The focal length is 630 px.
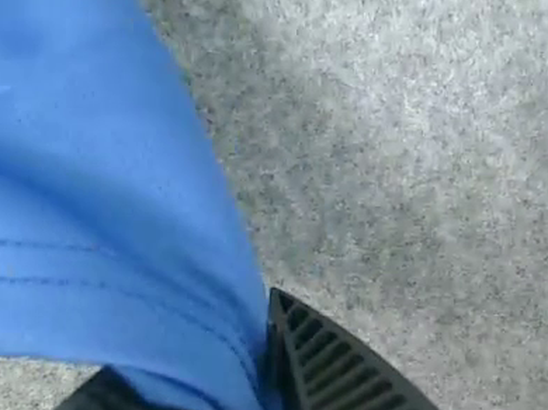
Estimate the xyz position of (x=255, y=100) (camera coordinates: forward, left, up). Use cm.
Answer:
(20.2, 0.6, 3.3)

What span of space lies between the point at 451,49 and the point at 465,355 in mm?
107

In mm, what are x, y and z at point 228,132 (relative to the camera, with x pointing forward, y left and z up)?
(202, 14, 23)

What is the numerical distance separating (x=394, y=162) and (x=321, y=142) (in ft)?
0.085

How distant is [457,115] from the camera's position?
21.2 centimetres

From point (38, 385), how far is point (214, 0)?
5.20 inches

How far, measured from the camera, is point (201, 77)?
0.199 metres

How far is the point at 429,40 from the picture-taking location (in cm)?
20.7

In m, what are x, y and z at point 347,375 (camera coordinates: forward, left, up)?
(0.105, -0.012, -0.028)

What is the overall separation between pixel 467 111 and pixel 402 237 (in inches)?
1.90

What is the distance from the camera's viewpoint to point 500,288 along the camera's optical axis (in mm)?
222

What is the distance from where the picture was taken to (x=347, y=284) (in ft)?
0.701

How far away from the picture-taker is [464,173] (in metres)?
0.214

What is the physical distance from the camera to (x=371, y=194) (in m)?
0.211

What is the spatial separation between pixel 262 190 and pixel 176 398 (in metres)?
0.110

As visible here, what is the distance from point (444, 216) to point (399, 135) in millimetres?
33

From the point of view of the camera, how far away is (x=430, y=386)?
0.731 ft

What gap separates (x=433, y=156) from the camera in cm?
21.2
